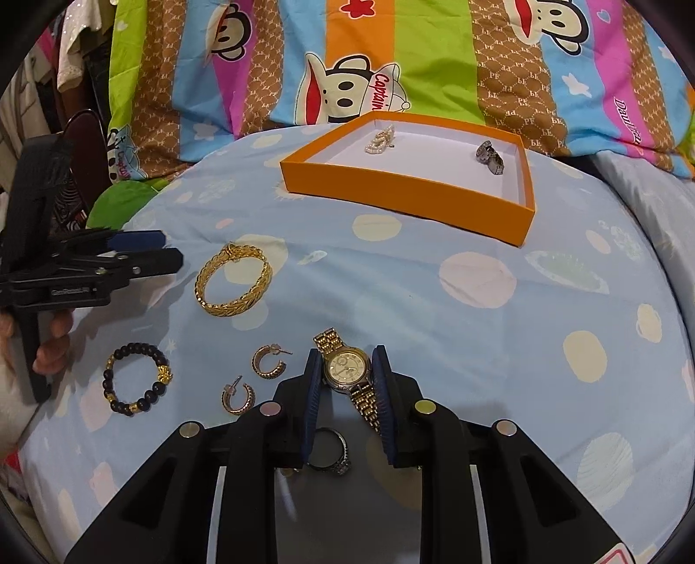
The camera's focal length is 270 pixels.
Prompt: Please tell me the depth of the surface at column 146, row 200 as seen from the camera. Answer in cm.
Response: It's 43.8cm away.

Prompt: Please tell me the depth of the surface at column 359, row 456 as seen from the camera. Answer in cm.
Response: It's 9.7cm away.

Prompt: Please tell me the depth of the surface at column 224, row 134 as seen from the camera. Answer in cm.
Response: It's 53.0cm away.

Prompt: Please tell me the depth of the surface at column 339, row 497 as seen from the camera. Answer in cm.
Response: It's 8.6cm away.

Prompt: Please tell me the depth of the surface at column 333, row 248 as seen from the camera. Answer in cm.
Response: It's 17.7cm away.

Prompt: Please tell me the depth of the surface at column 224, row 362 as seen from the camera. Answer in cm.
Response: It's 13.3cm away.

Prompt: Less than 42cm from the camera: is that where the surface at column 388, row 230 is? (yes/no)
Response: yes

